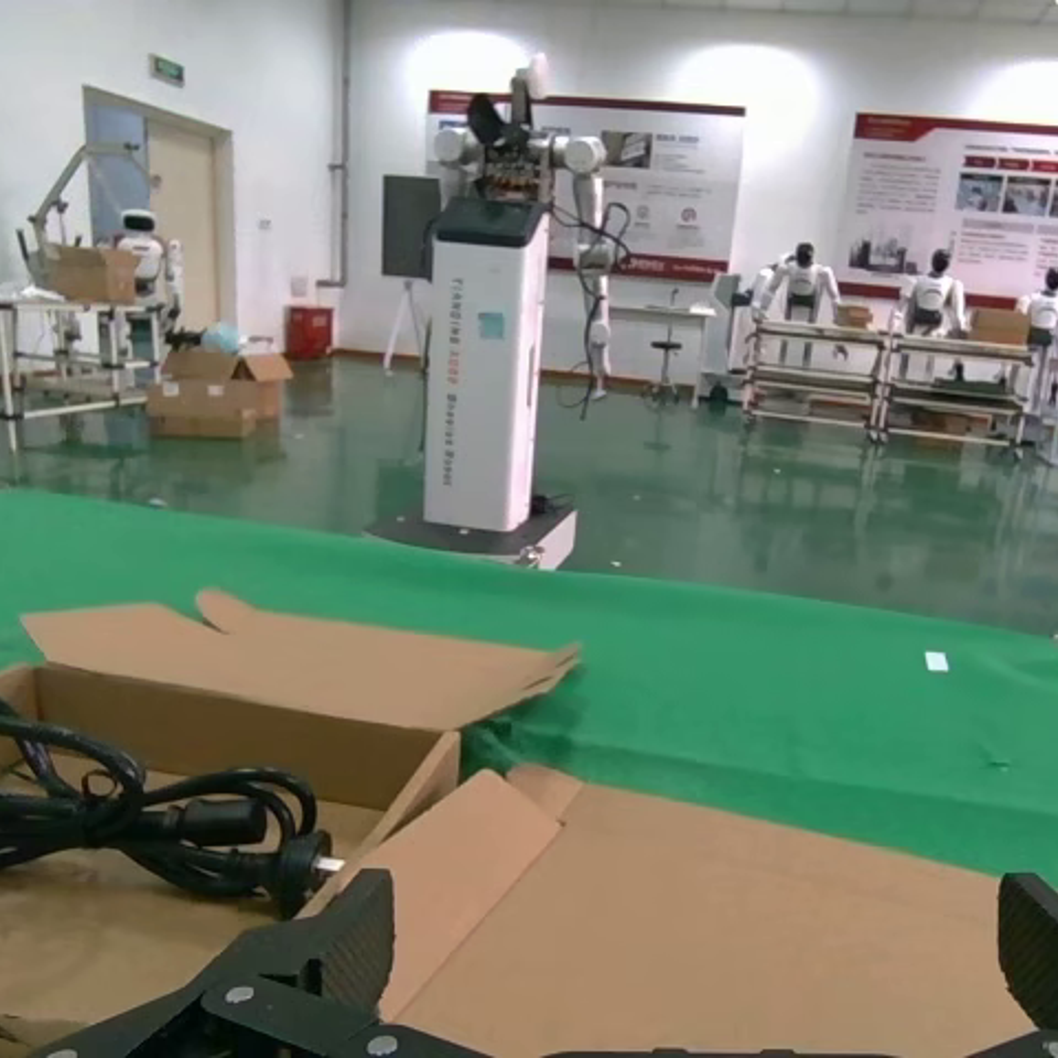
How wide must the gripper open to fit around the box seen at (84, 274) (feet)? 0.9 feet
